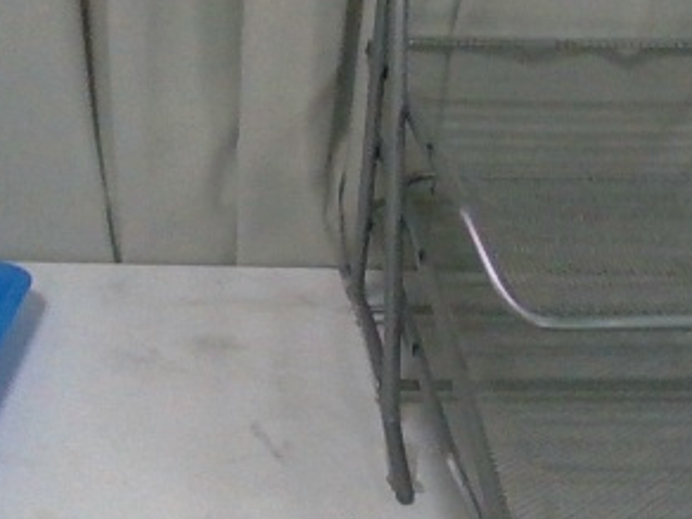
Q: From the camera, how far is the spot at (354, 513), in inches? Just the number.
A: 19.5
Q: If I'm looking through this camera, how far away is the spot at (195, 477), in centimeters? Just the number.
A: 51.4
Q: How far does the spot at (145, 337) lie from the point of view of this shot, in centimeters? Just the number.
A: 65.1
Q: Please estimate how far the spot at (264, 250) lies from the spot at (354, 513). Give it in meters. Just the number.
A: 0.283
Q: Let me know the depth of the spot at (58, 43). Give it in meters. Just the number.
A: 0.622
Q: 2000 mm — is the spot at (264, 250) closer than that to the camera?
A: yes
